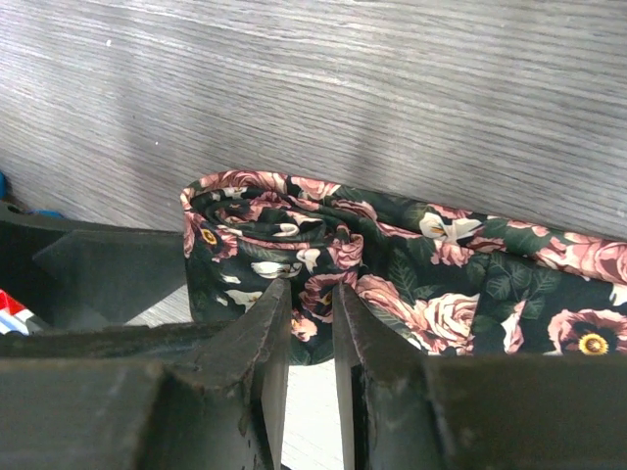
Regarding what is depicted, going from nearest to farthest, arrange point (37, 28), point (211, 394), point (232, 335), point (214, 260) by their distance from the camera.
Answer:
1. point (211, 394)
2. point (232, 335)
3. point (214, 260)
4. point (37, 28)

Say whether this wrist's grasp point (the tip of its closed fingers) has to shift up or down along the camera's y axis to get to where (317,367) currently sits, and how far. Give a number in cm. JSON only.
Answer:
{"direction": "down", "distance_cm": 4.3}

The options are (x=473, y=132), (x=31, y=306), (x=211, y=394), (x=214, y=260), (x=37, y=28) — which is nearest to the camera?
(x=211, y=394)

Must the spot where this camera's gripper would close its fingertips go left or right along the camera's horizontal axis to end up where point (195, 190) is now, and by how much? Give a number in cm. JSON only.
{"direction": "left", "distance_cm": 4.5}

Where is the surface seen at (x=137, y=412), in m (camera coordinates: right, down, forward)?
(-0.014, 0.014, 0.033)

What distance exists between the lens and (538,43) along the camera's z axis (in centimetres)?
10.4

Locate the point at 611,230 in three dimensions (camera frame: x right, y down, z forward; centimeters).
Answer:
(8.1, -0.1, 11.2)

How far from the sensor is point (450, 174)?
129 mm

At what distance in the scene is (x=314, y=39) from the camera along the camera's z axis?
0.441ft

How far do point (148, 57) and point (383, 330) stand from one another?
14.9 cm

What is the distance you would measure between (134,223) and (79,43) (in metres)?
0.089

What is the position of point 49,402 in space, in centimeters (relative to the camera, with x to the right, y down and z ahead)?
(-2.0, 1.3, 3.2)

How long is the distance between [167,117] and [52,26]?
76 millimetres

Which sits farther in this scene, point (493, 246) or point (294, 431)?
point (294, 431)

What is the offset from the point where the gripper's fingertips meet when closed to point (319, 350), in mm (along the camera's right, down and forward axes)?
(3, 22, 4)

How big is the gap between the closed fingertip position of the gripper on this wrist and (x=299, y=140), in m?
0.054

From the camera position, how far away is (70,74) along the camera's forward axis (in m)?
0.206

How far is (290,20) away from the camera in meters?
0.136

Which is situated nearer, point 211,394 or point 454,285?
point 211,394

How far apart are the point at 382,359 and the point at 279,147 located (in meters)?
0.101

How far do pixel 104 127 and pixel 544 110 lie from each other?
0.630 feet

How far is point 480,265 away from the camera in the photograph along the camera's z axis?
125 mm

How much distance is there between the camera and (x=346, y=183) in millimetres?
150

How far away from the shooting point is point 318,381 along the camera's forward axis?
20.4 cm

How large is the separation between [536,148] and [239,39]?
0.339 ft

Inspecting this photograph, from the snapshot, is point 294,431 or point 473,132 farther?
point 294,431

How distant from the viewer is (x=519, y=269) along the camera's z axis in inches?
4.73
